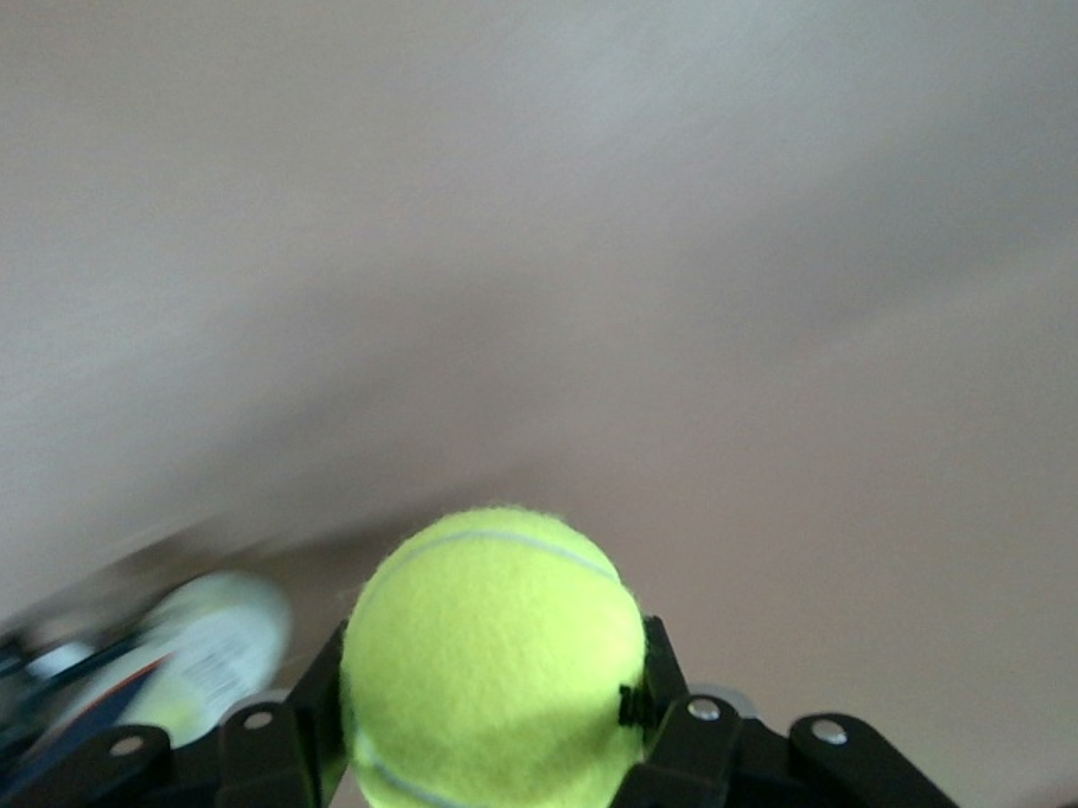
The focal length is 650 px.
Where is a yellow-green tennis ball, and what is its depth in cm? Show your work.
Position in the image: (496, 632)
Opposite edges: (342, 658), (644, 658)
Size in the image = 644 - 342 = 302 px
True size: about 6.1 cm
Depth = focal length * true size / size in the image = 650 * 6.1 / 302 = 13.1 cm
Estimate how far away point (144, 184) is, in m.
0.326
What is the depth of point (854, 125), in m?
0.341
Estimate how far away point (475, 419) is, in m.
0.376
